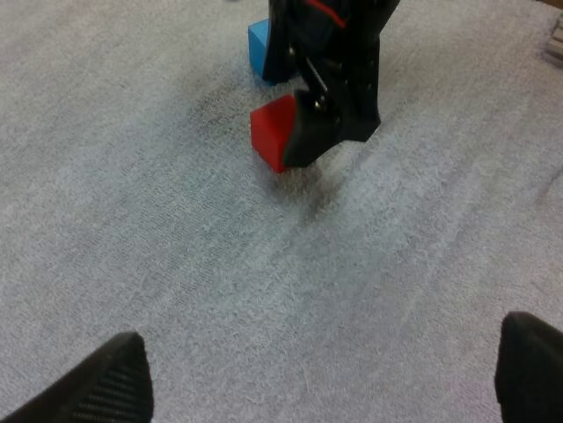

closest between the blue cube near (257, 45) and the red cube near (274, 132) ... the red cube
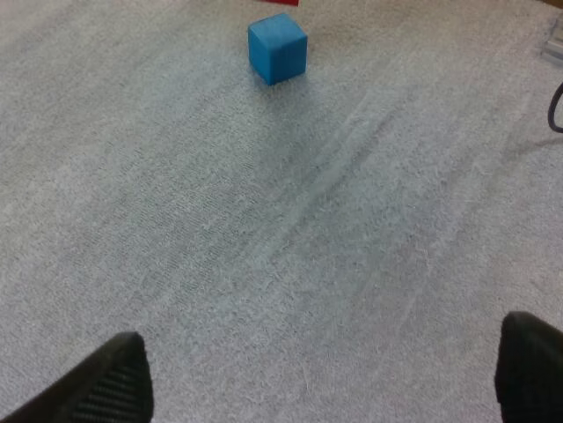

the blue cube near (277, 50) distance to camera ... 45.8 centimetres
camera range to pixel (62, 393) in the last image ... 7.2 centimetres
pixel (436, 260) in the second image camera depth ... 38.7 centimetres
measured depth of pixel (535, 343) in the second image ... 8.2 centimetres
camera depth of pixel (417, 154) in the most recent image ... 44.0 centimetres
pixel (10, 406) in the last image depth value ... 33.2 centimetres
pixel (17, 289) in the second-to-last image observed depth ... 37.5 centimetres
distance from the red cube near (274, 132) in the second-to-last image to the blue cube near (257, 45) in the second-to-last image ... 11.4 centimetres
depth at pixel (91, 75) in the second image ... 48.9 centimetres
